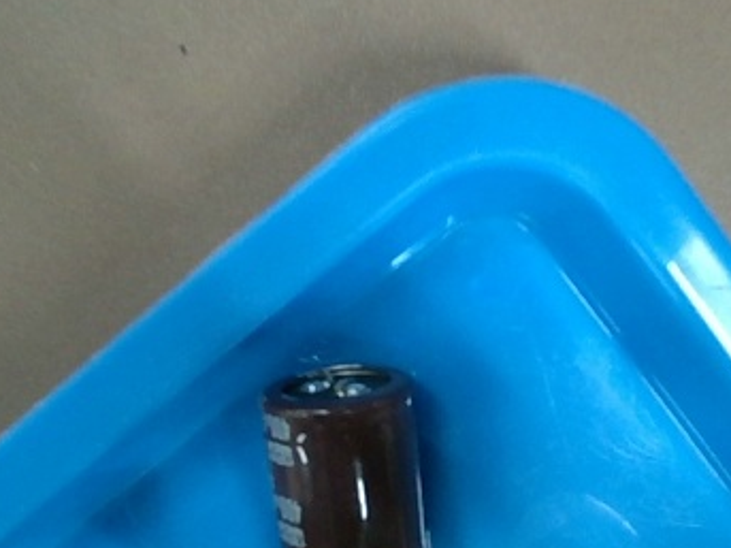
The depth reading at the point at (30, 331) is 0.179 m.
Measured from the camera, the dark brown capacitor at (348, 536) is 0.148 m away.
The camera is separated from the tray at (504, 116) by 0.134 m.
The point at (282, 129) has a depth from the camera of 0.170 m.
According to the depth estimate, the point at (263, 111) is 0.170 m from the camera.
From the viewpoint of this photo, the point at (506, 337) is 0.171 m away.
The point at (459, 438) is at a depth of 0.174 m.
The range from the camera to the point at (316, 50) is 0.167 m.
